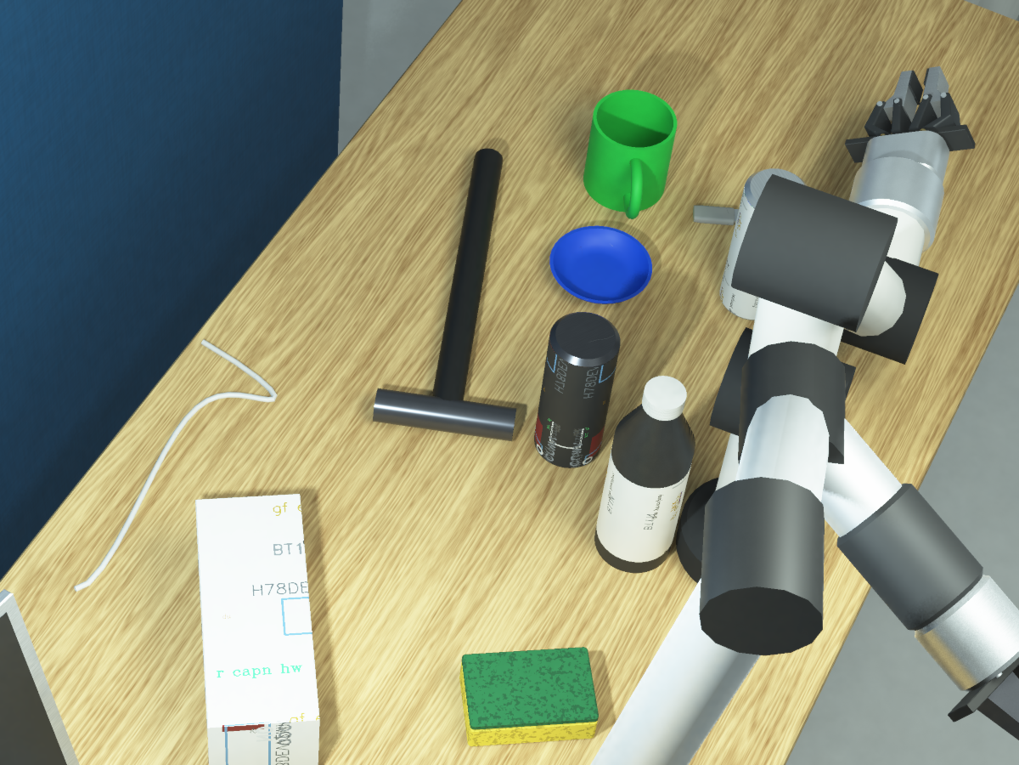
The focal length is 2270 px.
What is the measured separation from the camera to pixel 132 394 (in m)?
2.474

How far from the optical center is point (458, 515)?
1.738 metres

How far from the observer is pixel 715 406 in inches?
61.79

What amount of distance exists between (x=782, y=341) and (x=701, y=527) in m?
0.291

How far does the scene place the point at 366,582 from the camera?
1.693 meters

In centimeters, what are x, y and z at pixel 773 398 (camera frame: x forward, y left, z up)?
(129.8, -15.1, -0.9)

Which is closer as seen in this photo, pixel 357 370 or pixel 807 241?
pixel 807 241

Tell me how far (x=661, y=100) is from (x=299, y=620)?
1.982ft

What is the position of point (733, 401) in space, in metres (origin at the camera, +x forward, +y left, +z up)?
(1.562, -0.154, -0.013)

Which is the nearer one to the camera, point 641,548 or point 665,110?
point 641,548

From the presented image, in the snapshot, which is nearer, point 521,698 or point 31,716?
point 31,716

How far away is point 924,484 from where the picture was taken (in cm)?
290.9

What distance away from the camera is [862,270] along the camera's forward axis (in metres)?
1.353

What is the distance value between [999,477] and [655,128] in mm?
1148

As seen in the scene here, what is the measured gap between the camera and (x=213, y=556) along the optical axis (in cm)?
160.3

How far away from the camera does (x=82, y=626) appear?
64.92 inches

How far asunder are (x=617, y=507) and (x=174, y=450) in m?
0.352

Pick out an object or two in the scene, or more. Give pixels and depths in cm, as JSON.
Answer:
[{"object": "plug", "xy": [715, 215], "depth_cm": 194.6}, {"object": "sponge", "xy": [528, 696], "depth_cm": 160.8}]
